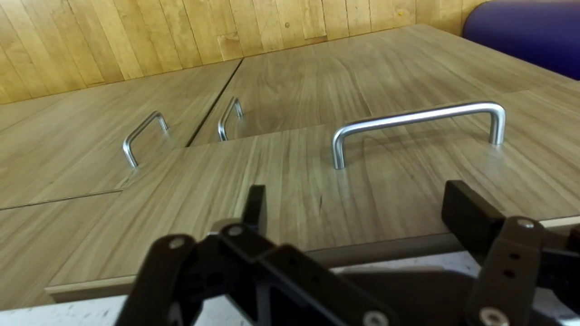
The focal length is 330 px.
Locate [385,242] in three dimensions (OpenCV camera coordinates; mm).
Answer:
(46, 40, 165)

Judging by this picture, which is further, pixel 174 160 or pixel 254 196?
pixel 174 160

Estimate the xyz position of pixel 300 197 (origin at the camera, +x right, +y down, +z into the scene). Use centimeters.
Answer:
(0.5, 2.1, 20.6)

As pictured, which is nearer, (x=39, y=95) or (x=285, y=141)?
(x=285, y=141)

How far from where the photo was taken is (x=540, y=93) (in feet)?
0.89

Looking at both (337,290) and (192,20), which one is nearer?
(337,290)

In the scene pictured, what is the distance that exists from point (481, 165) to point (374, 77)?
0.33 m

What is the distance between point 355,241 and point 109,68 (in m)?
1.01

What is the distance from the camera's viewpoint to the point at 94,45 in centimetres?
92.7

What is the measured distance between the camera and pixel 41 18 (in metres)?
0.90

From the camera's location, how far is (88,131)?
0.52m

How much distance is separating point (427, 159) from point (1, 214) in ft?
1.30

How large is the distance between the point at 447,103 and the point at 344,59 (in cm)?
30.1

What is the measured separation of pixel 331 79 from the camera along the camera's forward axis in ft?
1.75

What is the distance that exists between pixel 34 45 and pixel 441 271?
1.19 metres

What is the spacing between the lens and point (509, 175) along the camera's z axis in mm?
191

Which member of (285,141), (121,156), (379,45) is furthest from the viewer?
(379,45)

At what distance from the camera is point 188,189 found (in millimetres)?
230

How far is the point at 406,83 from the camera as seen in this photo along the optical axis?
0.46m

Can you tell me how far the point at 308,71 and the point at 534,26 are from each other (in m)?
0.39

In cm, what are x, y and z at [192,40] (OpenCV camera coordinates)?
(-27.3, -33.7, 91.0)

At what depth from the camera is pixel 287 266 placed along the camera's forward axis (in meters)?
0.09

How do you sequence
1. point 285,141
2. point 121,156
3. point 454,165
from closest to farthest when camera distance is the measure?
point 454,165 < point 285,141 < point 121,156
